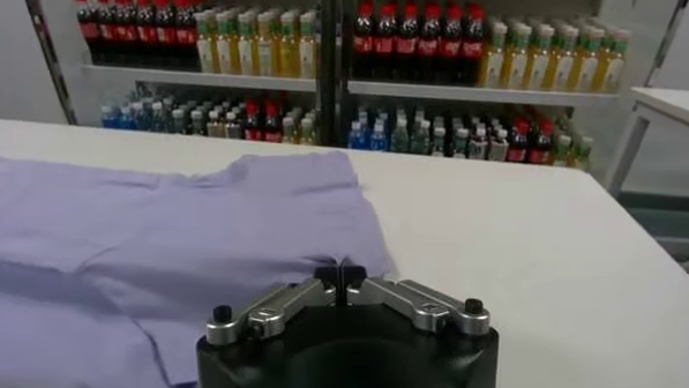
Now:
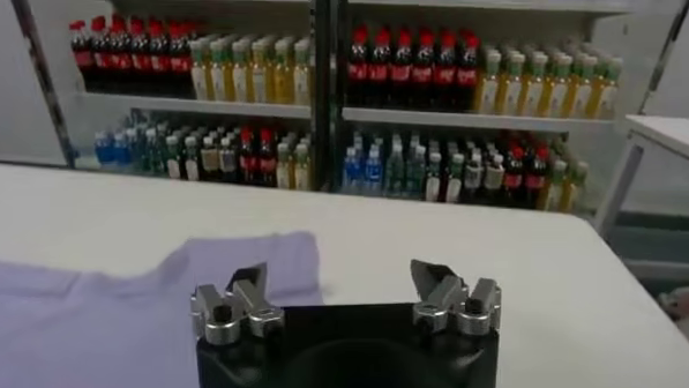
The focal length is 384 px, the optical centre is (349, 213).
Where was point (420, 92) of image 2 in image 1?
[426, 65]
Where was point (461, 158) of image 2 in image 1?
[465, 133]
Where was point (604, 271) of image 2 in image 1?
[605, 216]
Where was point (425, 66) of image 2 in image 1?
[431, 38]
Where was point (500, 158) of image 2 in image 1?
[504, 133]
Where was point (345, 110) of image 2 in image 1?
[351, 83]
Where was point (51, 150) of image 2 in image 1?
hidden
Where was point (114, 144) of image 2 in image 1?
[121, 118]
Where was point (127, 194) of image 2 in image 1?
[140, 147]
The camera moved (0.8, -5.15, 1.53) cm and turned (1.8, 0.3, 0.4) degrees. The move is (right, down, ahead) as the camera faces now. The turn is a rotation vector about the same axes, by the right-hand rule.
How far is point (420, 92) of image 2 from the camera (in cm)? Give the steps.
Match in image 1: (426, 65)
Lens distortion: small
With the camera's turn undone = (426, 65) rotated by (-1.8, -0.3, -0.4) degrees = (422, 78)
Disparity in y = 78 - 92 = -14 px
Pixels from centre = 78 - 213 = -135 px
Depth = (focal length · move down - pixels from centre · move ahead) / disparity = (384 · (-5.15) - (-135) · 1.53) / (-14) = (-1977.6 - (-206.55)) / (-14) = -1771.05 / (-14) = 126.5 cm
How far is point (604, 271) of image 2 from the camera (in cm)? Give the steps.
Match in image 1: (605, 216)
Lens distortion: small
With the camera's turn undone = (605, 216) rotated by (-1.8, -0.3, -0.4) degrees = (602, 226)
Disparity in y = 226 - 271 = -45 px
Pixels from centre = 226 - 213 = 13 px
Depth = (focal length · move down - pixels from centre · move ahead) / disparity = (384 · (-5.15) - 13 · 1.53) / (-45) = (-1977.6 - 19.89) / (-45) = -1997.49 / (-45) = 44.4 cm
